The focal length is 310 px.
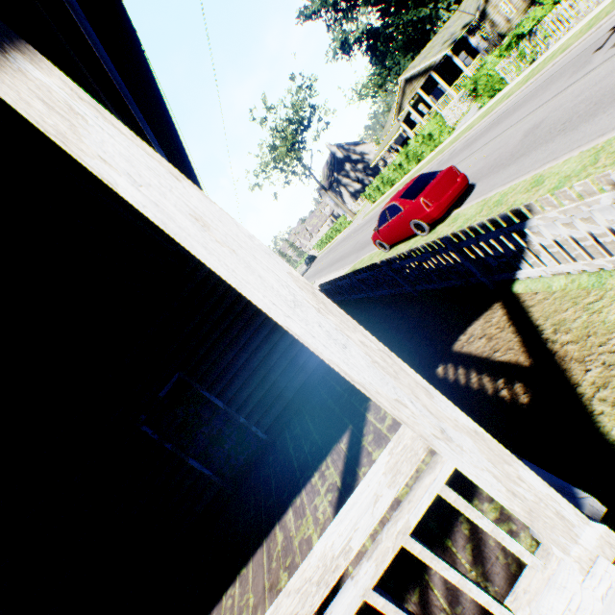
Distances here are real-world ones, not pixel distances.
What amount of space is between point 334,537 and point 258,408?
5042 mm

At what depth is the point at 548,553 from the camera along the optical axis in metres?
1.45

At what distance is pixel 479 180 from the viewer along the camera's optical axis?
1003 cm

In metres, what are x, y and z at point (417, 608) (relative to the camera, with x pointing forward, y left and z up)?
(1.87, -0.67, -1.84)

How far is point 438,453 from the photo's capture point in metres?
1.38

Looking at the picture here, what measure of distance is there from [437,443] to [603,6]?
63.6 feet

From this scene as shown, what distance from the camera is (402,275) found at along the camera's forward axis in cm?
755

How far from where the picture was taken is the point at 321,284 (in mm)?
14578

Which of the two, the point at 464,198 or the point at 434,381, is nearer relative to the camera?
the point at 434,381

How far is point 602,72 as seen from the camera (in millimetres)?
7793

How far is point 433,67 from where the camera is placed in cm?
2947

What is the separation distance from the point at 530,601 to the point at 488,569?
35 centimetres

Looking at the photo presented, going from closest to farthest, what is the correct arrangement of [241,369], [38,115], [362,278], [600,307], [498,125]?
[38,115] → [600,307] → [241,369] → [362,278] → [498,125]

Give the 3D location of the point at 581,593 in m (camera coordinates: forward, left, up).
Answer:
(1.31, -1.17, -1.22)

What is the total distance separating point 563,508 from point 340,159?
2530 inches

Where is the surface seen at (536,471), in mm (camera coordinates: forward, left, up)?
(1773, -1322, -945)

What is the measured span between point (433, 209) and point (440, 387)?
21.3ft

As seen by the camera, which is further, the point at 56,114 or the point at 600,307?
the point at 600,307

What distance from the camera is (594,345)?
3.18m

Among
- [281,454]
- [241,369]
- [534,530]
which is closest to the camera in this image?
[534,530]

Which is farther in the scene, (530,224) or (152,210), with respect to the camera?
(530,224)

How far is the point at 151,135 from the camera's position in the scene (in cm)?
244

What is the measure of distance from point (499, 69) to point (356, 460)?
22.2 m
